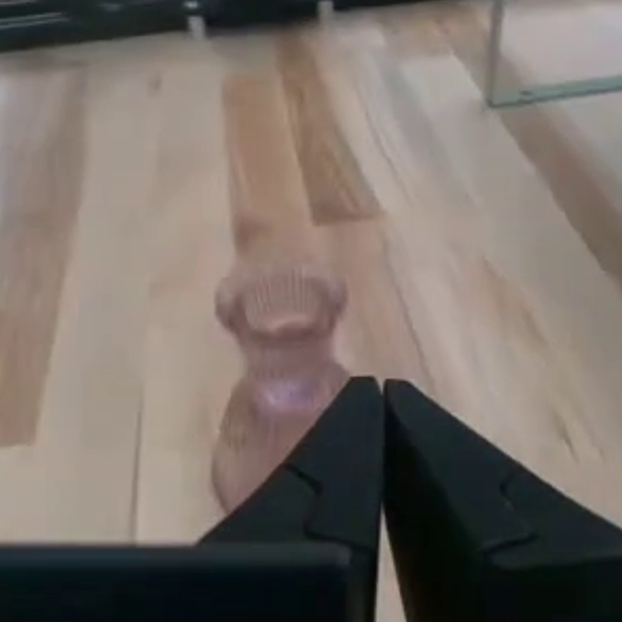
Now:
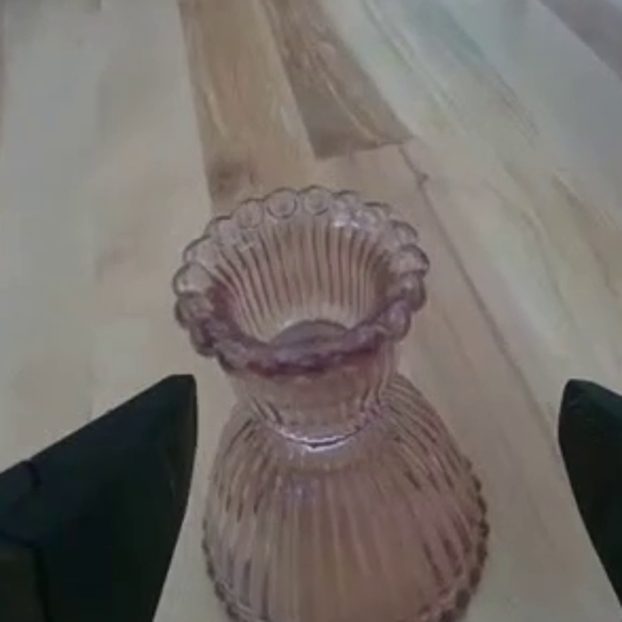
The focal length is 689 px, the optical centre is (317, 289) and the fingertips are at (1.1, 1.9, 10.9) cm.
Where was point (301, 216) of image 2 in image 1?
[287, 268]
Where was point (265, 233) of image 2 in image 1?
[266, 275]
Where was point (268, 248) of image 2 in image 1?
[267, 282]
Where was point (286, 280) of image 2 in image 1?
[276, 299]
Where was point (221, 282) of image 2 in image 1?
[241, 297]
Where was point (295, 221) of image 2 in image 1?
[283, 270]
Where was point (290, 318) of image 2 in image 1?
[278, 320]
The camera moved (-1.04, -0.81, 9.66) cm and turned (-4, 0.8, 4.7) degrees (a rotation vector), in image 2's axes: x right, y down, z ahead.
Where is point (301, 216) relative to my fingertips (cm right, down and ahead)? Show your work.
Same point in image 1: (287, 268)
Lens distortion: small
Without the rotation = (287, 268) rotated by (4, -0.8, -4.7) degrees = (274, 223)
Parallax in x = 274 - 301 = -27 px
Pixels from centre = 274 - 317 = -43 px
Depth = (focal length * move right - pixels from centre * move ahead) / parallax = (689 * (-1.04) - (-43) * 9.66) / (-27) = (-716.56 - (-415.38)) / (-27) = -301.18 / (-27) = 11.2 cm
Right of the camera = (x - centre x) * depth / focal length = (301 - 317) * 11.2 / 689 = -0.3 cm
Down from the camera = (y - centre y) * depth / focal length = (216 - 289) * 11.2 / 689 = -1.2 cm
From the fingertips = (right, down, depth) - fingertips = (-0.3, -1.2, 11.2) - (1.1, 1.9, 10.9) = (-1.4, -3.1, 0.3) cm
Between the fingers? no
